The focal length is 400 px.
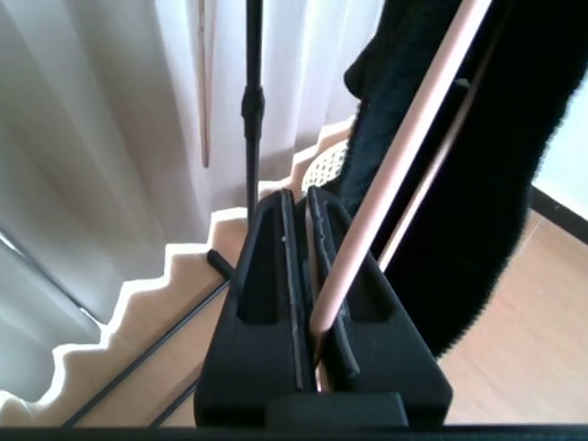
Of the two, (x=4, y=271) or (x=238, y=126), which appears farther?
(x=238, y=126)

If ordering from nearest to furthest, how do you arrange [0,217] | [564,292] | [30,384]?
[0,217] < [30,384] < [564,292]

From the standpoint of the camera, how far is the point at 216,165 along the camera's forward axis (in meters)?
1.160

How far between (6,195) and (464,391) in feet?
4.151

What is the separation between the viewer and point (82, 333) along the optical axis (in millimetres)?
1148

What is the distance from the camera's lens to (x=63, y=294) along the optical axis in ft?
3.307

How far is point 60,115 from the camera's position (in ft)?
2.294

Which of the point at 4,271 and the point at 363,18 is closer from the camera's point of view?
the point at 4,271

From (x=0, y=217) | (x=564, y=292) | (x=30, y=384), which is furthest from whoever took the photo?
(x=564, y=292)

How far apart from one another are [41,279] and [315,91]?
0.942 metres

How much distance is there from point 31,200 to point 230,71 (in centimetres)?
51.5

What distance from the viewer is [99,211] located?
940 millimetres

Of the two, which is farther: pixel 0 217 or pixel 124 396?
pixel 124 396

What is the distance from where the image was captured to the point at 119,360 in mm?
1169

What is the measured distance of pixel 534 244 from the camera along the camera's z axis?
1.495 metres

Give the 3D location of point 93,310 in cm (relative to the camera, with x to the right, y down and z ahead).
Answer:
(-60.0, 27.0, 116.4)

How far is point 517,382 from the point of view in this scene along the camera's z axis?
122.4 centimetres

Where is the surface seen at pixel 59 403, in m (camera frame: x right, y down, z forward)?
(-0.667, 0.521, 1.093)

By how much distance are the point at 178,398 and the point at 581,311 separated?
51.48 inches

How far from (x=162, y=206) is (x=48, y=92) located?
493 mm

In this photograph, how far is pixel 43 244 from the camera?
2.840 ft

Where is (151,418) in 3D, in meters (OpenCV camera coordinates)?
(-0.398, 0.552, 1.090)

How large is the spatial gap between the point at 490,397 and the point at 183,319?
943 mm
